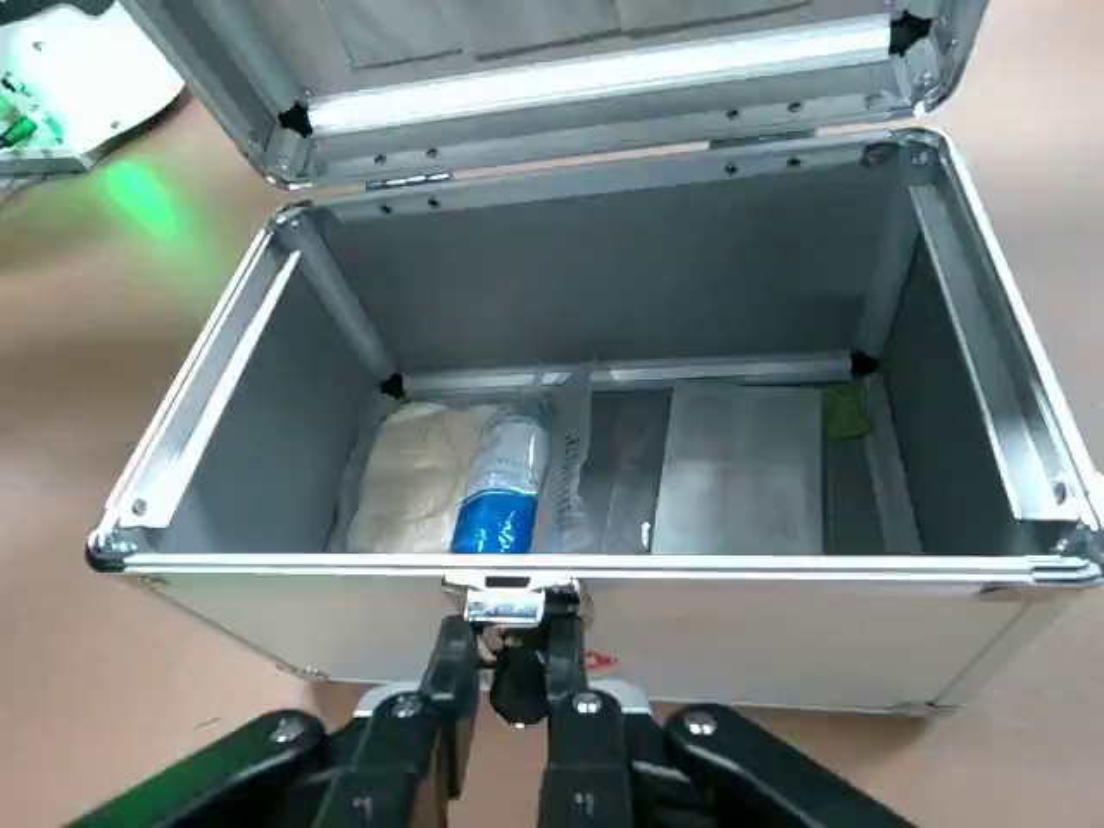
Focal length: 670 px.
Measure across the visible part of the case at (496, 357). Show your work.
True size ≈ 25.2 cm
Edge pixels: (190, 357), (1044, 357)
Size in the image = 1044 - 190 = 854 px
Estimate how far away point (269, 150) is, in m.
0.259
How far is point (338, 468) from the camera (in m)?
0.302
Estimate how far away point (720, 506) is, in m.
0.277
